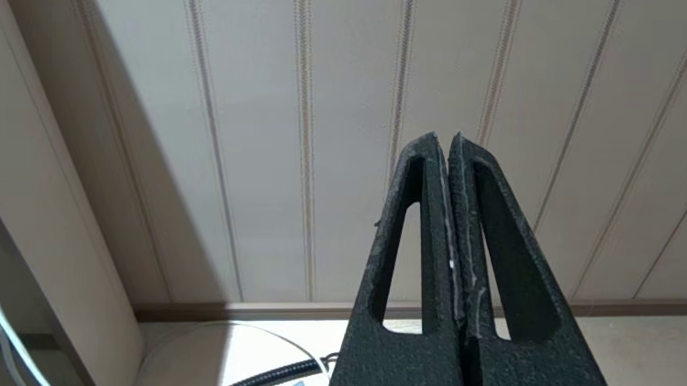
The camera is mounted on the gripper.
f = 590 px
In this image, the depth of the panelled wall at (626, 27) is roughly 0.741 metres.
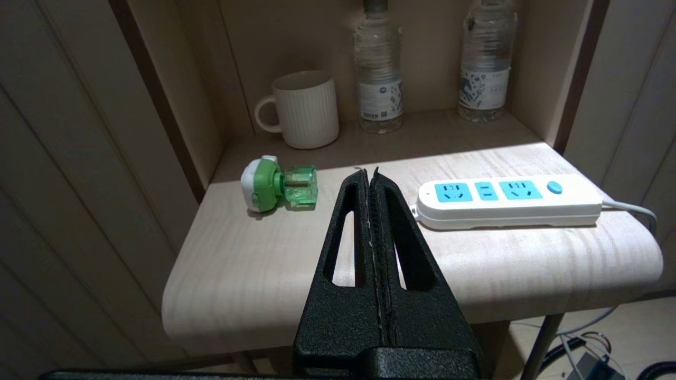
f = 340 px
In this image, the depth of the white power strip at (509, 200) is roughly 0.336 metres.
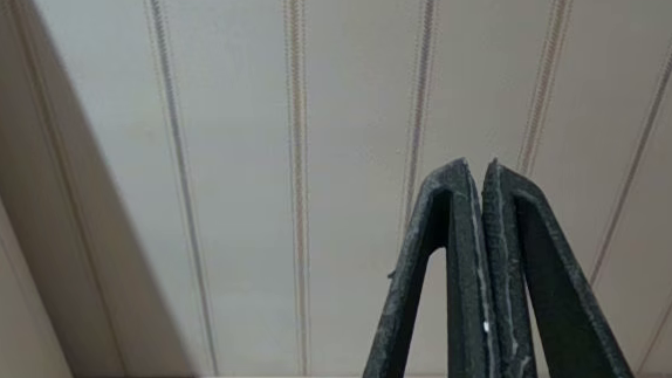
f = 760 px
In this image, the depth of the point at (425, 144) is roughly 0.886 metres.
